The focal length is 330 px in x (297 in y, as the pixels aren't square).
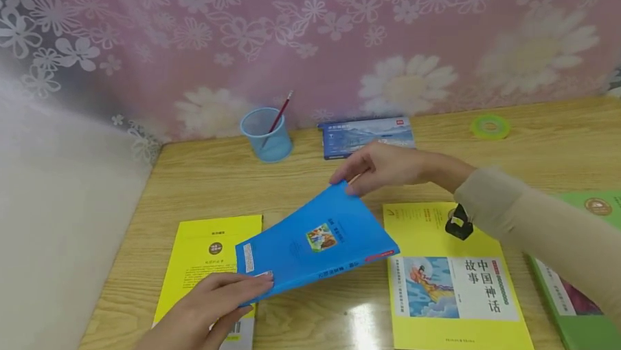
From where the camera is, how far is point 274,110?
69.3 cm

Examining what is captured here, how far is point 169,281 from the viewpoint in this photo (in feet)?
1.894

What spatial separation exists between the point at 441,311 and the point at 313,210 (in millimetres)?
237

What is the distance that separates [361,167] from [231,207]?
0.294m

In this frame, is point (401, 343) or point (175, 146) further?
point (175, 146)

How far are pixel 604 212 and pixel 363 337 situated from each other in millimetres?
416

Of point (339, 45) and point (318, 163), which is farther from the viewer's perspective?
point (318, 163)

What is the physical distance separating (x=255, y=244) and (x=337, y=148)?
0.270 m

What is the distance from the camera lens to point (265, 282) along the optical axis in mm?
422

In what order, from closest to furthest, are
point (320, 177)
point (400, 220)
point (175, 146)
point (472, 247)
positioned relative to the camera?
1. point (472, 247)
2. point (400, 220)
3. point (320, 177)
4. point (175, 146)

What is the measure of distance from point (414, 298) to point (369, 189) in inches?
7.20

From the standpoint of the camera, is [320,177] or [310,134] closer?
[320,177]

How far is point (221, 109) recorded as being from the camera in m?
0.692

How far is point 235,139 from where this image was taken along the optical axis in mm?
775

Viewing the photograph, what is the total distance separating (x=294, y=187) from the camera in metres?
0.658

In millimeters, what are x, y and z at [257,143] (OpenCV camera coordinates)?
(-112, -74, 688)

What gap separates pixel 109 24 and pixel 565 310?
2.636ft

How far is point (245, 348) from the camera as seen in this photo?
0.499 meters

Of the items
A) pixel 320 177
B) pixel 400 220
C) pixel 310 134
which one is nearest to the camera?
pixel 400 220

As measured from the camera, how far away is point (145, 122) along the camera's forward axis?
734mm

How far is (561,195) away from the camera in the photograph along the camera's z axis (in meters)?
0.548

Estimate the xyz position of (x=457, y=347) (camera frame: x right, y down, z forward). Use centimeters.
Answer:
(18.9, 24.6, 45.0)

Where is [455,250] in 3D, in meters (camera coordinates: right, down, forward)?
(0.219, 0.125, 0.514)
